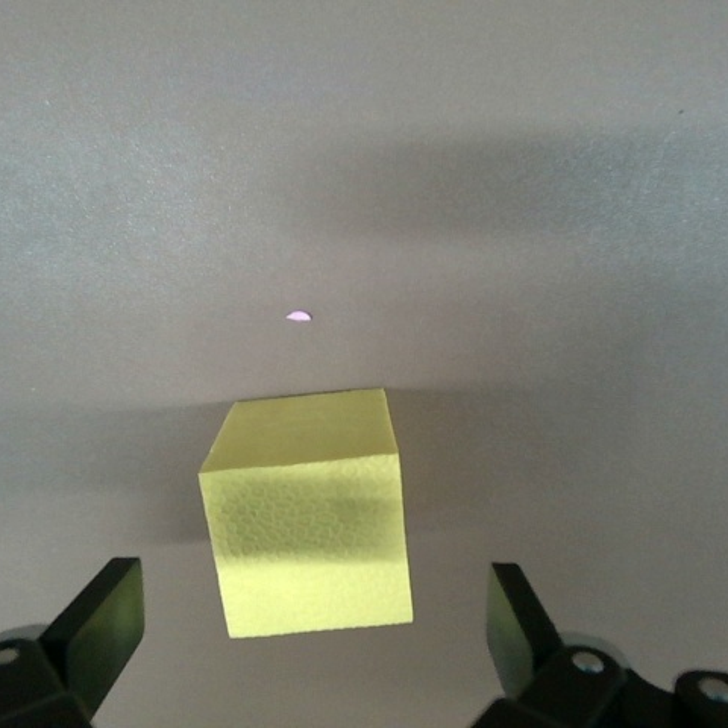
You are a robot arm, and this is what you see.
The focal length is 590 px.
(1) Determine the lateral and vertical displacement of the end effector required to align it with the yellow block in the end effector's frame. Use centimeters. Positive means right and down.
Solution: (-1, -3)
